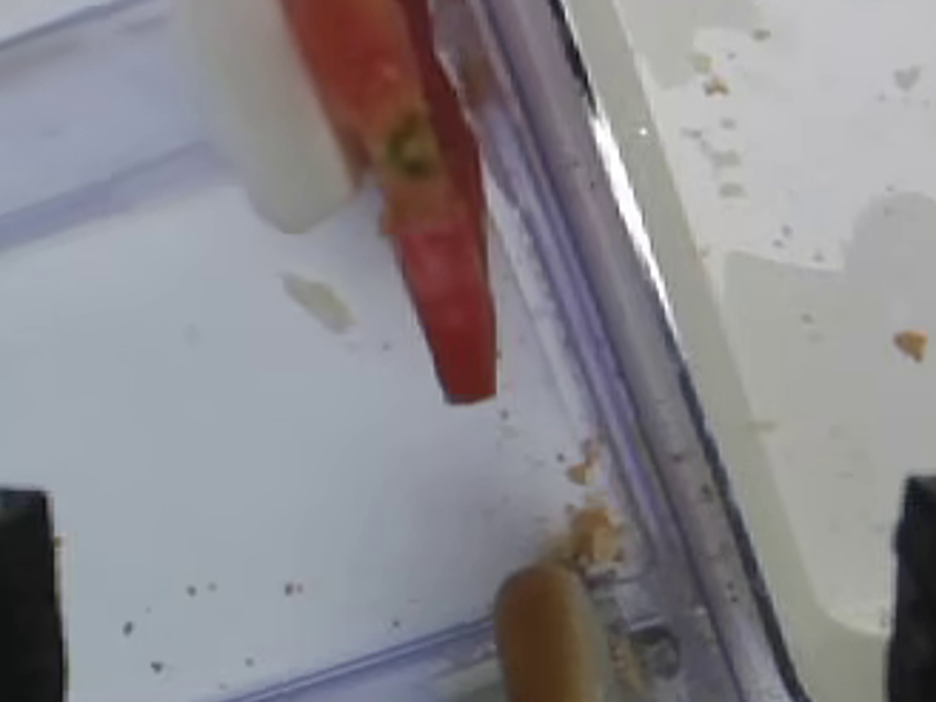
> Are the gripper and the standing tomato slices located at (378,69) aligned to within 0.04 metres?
yes
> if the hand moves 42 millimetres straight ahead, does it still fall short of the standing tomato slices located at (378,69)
yes
